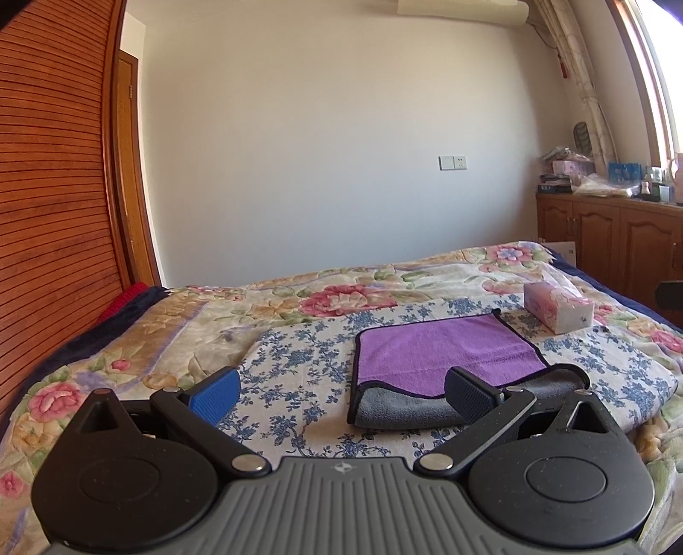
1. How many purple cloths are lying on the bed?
There is one purple cloth on the bed.
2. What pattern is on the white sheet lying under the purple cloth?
It has a blue floral pattern on a white background.
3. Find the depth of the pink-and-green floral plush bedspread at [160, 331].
0.7m.
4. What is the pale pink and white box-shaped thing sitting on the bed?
It looks like a box of tissues.
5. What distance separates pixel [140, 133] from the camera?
1.5m.
